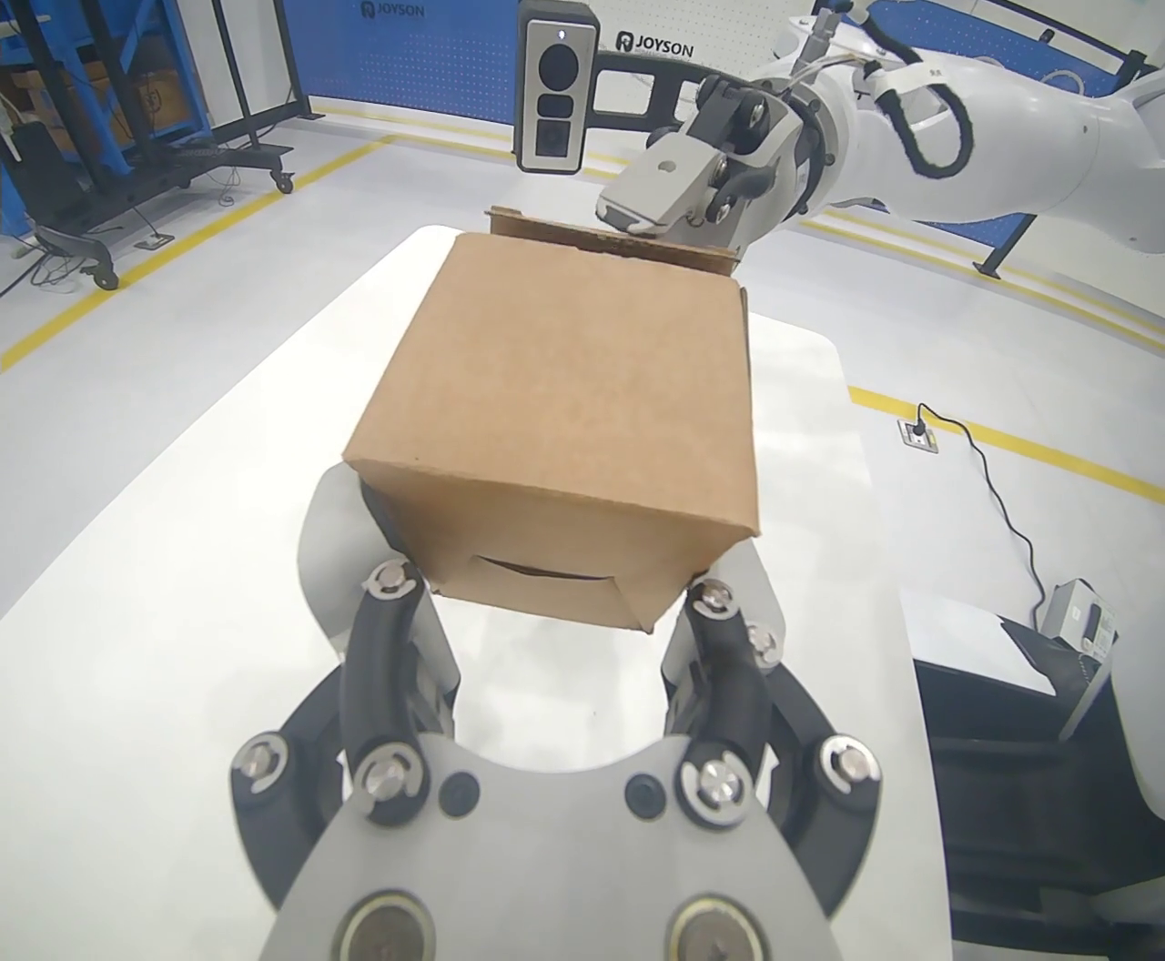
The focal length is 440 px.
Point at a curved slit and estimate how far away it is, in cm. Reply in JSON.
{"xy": [536, 572], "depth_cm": 11.0}
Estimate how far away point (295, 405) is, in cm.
37.5
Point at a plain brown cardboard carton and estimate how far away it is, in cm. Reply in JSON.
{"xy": [565, 381], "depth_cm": 9.6}
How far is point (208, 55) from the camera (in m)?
2.088
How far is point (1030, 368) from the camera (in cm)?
174.8
